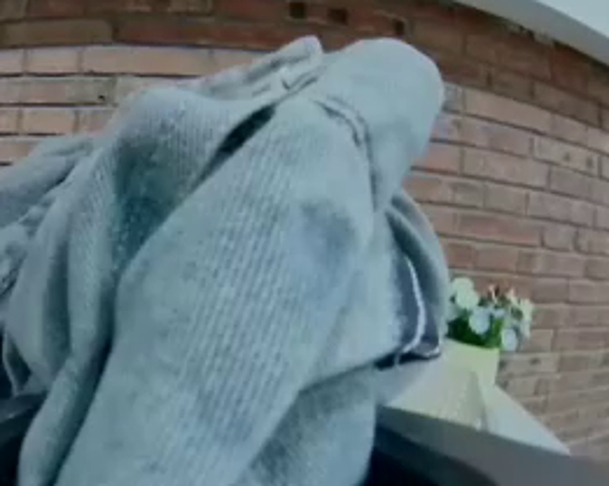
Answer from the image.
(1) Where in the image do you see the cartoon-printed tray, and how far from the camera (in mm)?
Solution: not in the image
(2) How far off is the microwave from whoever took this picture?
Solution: not in frame
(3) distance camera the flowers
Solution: 584 mm
